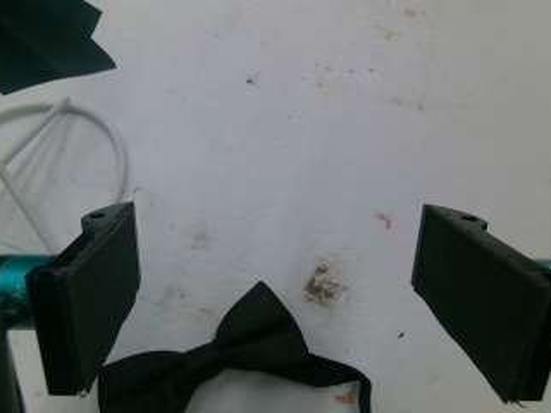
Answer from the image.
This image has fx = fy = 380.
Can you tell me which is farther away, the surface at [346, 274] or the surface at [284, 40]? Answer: the surface at [284, 40]
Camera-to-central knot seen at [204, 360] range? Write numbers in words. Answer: seventeen centimetres
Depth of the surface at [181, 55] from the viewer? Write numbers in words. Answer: twenty-nine centimetres
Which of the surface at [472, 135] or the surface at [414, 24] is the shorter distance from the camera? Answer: the surface at [472, 135]
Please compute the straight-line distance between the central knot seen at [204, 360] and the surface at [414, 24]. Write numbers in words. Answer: twenty-nine centimetres
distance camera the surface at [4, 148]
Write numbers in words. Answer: twenty-four centimetres
